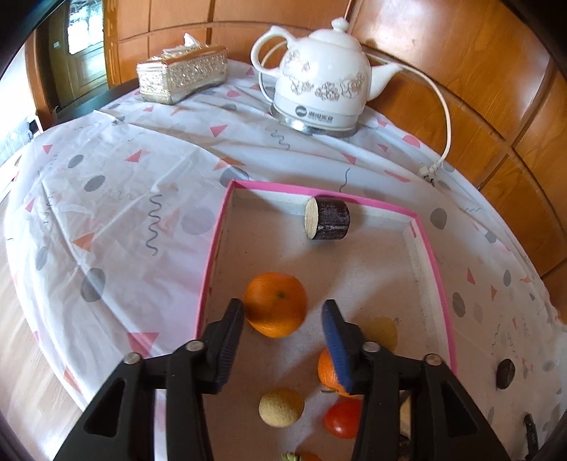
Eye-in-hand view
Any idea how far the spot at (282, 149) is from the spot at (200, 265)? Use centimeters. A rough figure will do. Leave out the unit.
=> 17
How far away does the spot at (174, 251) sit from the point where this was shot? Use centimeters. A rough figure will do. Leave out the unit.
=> 16
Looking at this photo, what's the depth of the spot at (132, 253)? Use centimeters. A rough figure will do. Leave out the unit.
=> 15
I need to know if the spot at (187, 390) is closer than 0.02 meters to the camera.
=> No.
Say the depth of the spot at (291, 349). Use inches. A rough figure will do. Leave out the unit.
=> 5
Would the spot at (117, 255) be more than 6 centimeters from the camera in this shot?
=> Yes.
